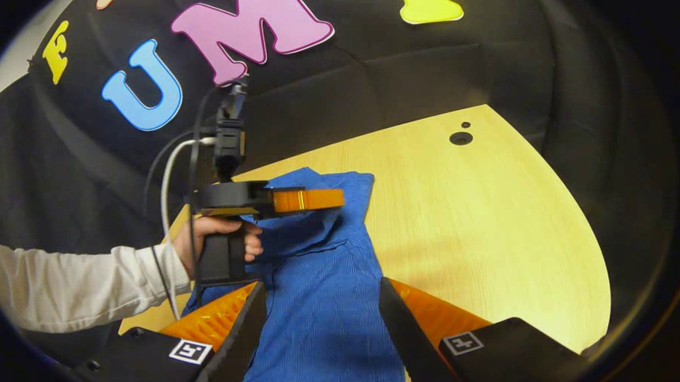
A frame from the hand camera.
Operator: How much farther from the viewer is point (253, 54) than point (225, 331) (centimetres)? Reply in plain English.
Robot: 39.1 cm.
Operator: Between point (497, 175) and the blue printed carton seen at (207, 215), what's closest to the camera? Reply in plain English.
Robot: I can't find the blue printed carton in this picture.
